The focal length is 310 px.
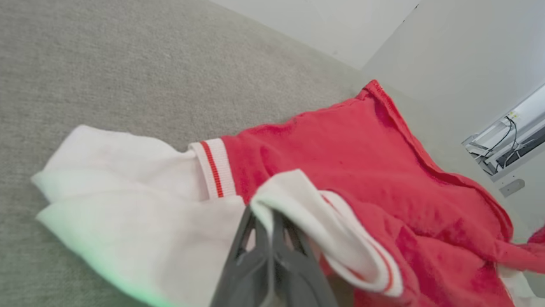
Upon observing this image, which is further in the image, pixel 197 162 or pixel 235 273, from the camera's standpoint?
pixel 197 162

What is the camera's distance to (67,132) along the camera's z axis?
0.134m

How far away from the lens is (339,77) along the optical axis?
0.353 m

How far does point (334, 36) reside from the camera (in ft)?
2.094

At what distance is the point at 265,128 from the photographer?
201mm

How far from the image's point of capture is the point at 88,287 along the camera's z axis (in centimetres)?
10.7

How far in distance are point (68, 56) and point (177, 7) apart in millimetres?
122

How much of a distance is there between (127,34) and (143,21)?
2.6 centimetres

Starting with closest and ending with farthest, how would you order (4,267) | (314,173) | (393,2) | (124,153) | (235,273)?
1. (235,273)
2. (4,267)
3. (124,153)
4. (314,173)
5. (393,2)

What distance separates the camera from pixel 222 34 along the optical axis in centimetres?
26.6

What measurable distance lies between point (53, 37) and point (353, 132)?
0.221 metres

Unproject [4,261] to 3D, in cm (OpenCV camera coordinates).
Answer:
(-8.7, 3.5, 9.8)

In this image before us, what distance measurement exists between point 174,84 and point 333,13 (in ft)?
1.610

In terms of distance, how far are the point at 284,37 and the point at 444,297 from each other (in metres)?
0.279

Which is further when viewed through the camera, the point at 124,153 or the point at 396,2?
the point at 396,2

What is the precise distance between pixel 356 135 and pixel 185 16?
17.2 centimetres

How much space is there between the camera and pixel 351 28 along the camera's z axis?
641mm

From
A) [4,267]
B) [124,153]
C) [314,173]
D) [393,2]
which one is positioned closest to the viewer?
[4,267]

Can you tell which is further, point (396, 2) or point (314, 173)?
point (396, 2)

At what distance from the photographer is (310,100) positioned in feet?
0.894

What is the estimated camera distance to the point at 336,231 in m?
0.089

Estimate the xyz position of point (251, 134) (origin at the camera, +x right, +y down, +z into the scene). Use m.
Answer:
(-0.013, -0.011, 0.187)

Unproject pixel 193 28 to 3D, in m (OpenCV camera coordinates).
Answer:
(-0.062, -0.097, 0.248)
